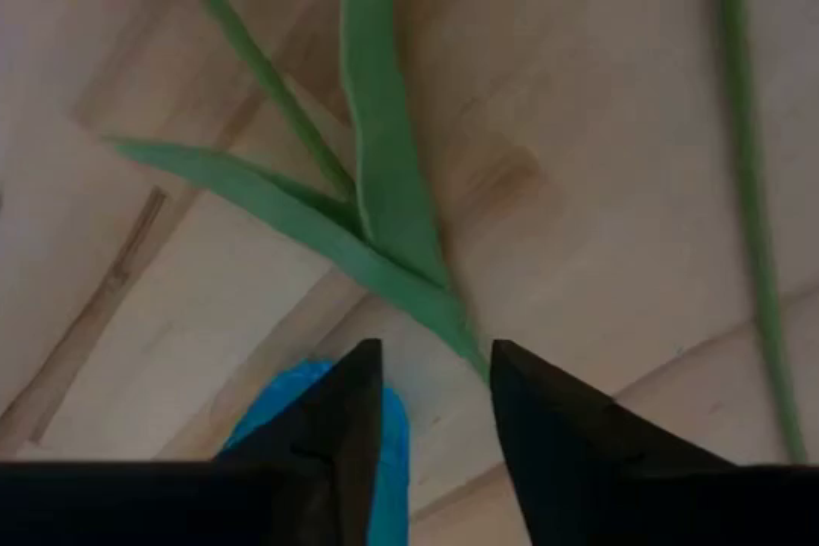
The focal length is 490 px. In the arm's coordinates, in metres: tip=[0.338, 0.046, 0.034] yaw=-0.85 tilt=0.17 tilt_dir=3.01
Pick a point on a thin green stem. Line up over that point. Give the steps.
Thin green stem: pixel (754, 199)
Going straight down, the gripper lands at: (448, 282)
Gap right in the picture ≈ 0.075 m
Gap up in the picture ≈ 0.029 m
Picture right, in the arm's axes = (cos(yaw), sin(yaw)) = (cos(-0.85), sin(-0.85)) = (0.660, -0.751)
Picture up, in the arm's axes = (-sin(yaw), cos(yaw)) = (0.751, 0.660)
Move = gap right · picture right + gap up · picture up = 0.075 · (0.660, -0.751) + 0.029 · (0.751, 0.660) = (0.071, -0.037) m
Goal = tip + move = (0.338, 0.046) + (0.071, -0.037) = (0.409, 0.009) m
Length of the move = √(0.071² + (-0.037)²) = 0.080 m
Lined up already (within 0.02 m)? 0.080 ≥ 0.02, so no
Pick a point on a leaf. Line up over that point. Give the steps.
Leaf: pixel (208, 167)
Going straight down, the gripper lands at: (448, 282)
Gap right in the picture ≈ -0.070 m
Gap up in the picture ≈ 0.032 m
Picture right, in the arm's axes = (cos(yaw), sin(yaw)) = (cos(-0.85), sin(-0.85)) = (0.660, -0.751)
Picture up, in the arm's axes = (-sin(yaw), cos(yaw)) = (0.751, 0.660)
Move = gap right · picture right + gap up · picture up = -0.070 · (0.660, -0.751) + 0.032 · (0.751, 0.660) = (-0.022, 0.074) m
Goal = tip + move = (0.338, 0.046) + (-0.022, 0.074) = (0.316, 0.120) m
Length of the move = √((-0.022)² + 0.074²) = 0.077 m
Lined up already (within 0.02 m)? 0.077 ≥ 0.02, so no
